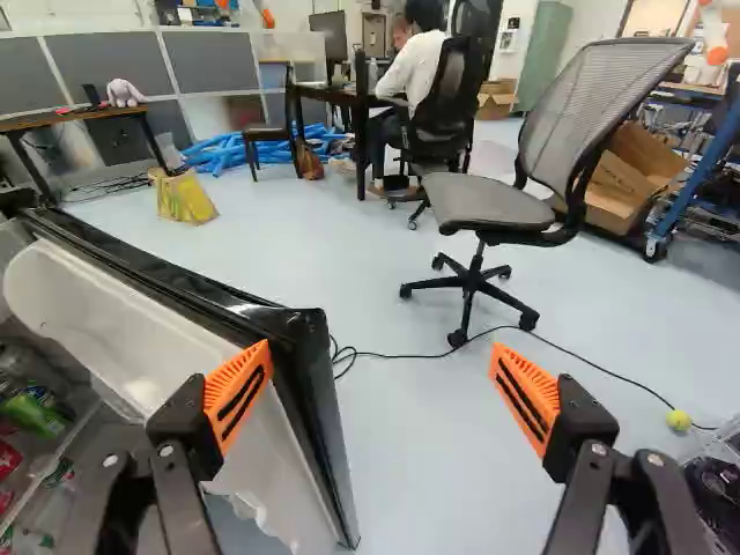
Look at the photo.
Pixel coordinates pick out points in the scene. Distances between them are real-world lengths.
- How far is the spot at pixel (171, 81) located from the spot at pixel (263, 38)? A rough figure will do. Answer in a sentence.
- The real-world distance between the spot at pixel (171, 81) and the spot at pixel (263, 38) is approximately 1.1m.
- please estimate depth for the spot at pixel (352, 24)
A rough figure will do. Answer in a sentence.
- The image puts the spot at pixel (352, 24) at a depth of 6.3m.
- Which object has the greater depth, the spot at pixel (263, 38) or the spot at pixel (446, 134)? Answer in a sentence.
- As for the spot at pixel (263, 38) and the spot at pixel (446, 134), the farther away is the spot at pixel (263, 38).
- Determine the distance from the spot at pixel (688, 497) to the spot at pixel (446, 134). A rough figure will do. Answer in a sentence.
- The distance of the spot at pixel (688, 497) from the spot at pixel (446, 134) is about 2.1m.
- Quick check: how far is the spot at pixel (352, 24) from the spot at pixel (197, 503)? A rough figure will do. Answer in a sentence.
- The Euclidean distance from the spot at pixel (352, 24) to the spot at pixel (197, 503) measures 8.8m.
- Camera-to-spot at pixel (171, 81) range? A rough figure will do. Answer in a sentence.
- Along the camera's viewing axis, the spot at pixel (171, 81) is 2.6m out.
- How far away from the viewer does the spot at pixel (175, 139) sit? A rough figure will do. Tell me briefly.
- The depth of the spot at pixel (175, 139) is 2.8m.
